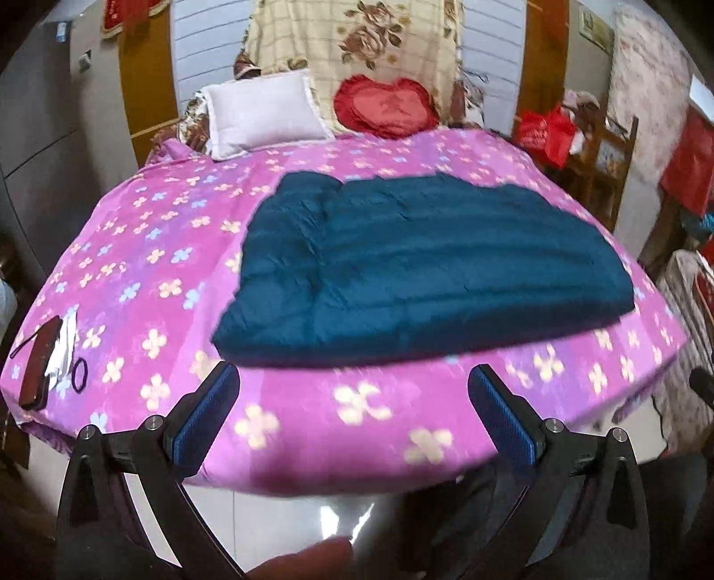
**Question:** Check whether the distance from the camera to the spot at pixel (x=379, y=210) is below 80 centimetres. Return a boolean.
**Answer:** true

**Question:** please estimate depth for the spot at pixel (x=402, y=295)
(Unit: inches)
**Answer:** 9.2 inches from the camera.

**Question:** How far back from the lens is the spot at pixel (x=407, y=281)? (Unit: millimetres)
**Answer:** It's roughly 242 millimetres from the lens.

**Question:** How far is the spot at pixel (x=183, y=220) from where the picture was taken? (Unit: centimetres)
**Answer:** It's 46.3 centimetres away.

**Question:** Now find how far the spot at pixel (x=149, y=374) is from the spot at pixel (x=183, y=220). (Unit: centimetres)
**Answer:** approx 35.0 centimetres

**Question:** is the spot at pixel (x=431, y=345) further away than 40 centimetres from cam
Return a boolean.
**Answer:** false

